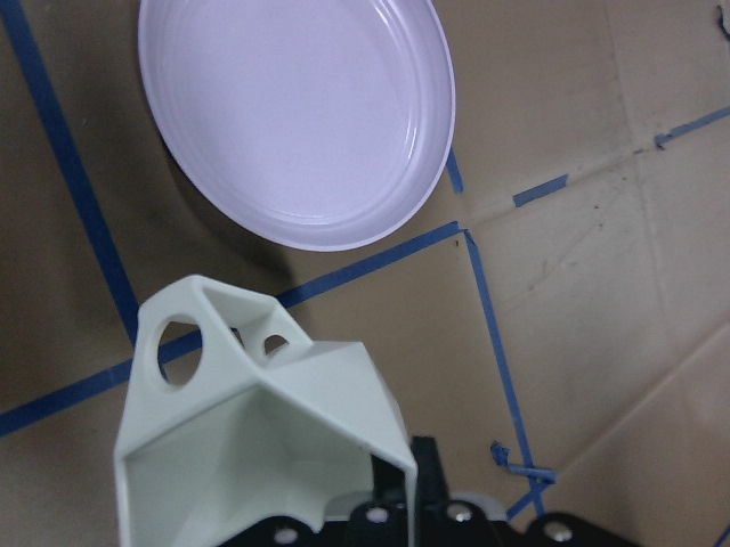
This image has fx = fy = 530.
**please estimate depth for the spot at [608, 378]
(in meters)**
0.51

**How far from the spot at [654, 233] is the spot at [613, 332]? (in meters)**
0.12

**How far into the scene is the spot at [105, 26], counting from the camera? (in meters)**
0.26

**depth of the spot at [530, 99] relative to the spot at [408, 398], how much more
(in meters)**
0.06

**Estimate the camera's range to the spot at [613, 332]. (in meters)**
0.51

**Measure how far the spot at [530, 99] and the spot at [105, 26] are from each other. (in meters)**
0.32

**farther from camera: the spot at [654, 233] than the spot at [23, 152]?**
yes

